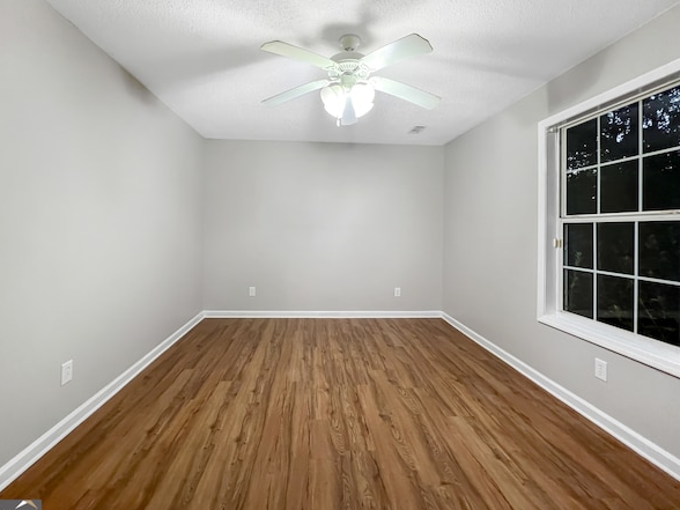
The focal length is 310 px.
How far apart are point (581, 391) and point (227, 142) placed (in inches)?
173

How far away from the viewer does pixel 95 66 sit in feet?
6.39

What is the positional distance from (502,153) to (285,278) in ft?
9.61

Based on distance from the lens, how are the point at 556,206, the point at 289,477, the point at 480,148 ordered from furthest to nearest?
1. the point at 480,148
2. the point at 556,206
3. the point at 289,477

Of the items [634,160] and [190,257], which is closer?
[634,160]

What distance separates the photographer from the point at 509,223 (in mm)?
2989

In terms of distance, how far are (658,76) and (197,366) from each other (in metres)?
3.66

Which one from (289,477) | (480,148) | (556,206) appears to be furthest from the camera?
(480,148)

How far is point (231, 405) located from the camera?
211 centimetres

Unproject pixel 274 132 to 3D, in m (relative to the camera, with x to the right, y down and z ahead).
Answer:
(-0.80, -1.50, 3.76)

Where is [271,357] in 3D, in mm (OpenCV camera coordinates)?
(-650, 958, 2924)

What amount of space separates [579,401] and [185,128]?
14.1ft

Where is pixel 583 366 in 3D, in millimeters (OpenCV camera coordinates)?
(1625, 740, 2179)

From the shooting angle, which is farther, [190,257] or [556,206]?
[190,257]

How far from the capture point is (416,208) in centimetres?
443

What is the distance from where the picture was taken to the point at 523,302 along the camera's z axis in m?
2.80

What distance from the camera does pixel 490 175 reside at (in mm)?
3297

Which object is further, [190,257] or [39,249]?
[190,257]

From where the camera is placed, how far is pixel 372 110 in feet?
10.2

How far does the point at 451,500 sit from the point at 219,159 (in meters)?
4.16

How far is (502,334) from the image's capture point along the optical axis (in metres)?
3.08

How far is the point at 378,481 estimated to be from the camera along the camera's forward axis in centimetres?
150

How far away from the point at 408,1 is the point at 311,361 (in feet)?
8.80
